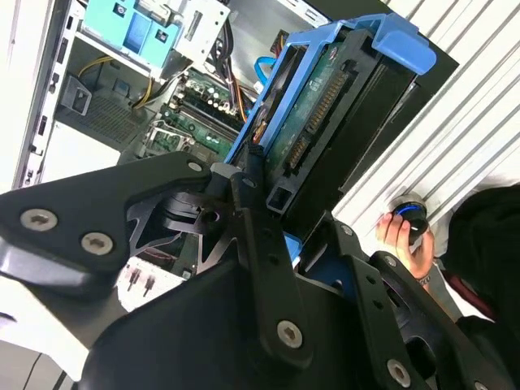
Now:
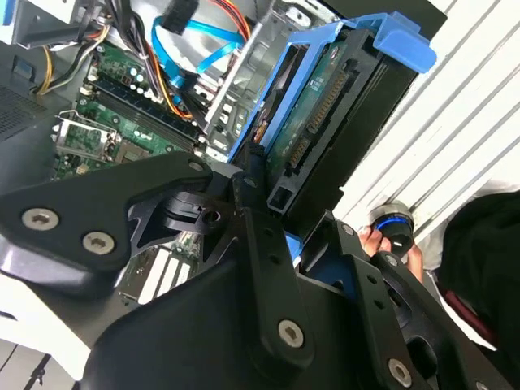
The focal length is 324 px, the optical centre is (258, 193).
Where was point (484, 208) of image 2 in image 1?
[484, 200]
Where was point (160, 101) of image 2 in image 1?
[232, 113]
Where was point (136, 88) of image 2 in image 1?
[212, 103]
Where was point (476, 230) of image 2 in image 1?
[477, 220]
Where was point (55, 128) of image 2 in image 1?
[147, 134]
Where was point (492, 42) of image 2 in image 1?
[489, 67]
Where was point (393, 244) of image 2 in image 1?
[411, 227]
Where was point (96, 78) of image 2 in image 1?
[183, 95]
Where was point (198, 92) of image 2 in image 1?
hidden
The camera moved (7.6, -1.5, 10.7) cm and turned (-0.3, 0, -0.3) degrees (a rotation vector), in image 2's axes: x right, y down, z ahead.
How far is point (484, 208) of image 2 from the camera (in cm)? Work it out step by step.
Match in image 1: (484, 200)
Lens distortion: small
Corrected for the turn = (484, 200) rotated by (0.3, 0, 0.3) degrees = (484, 199)
Shift in y = 199 - 208 = -9 px, too small to triangulate
Depth ≈ 69.1 cm
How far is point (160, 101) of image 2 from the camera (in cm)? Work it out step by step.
Match in image 1: (232, 113)
Lens distortion: small
Corrected for the turn = (232, 113) rotated by (0.3, 0, 0.3) degrees = (232, 111)
Shift in x = 232 - 160 = 72 px
Pixels from centre = 232 - 258 = -26 px
Depth = (focal length * move right - pixels from centre * move ahead) / shift = (324 * 7.6 - (-26) * 10.7) / 72 = (2462.4 - (-278.2)) / 72 = 2740.6 / 72 = 38.1 cm
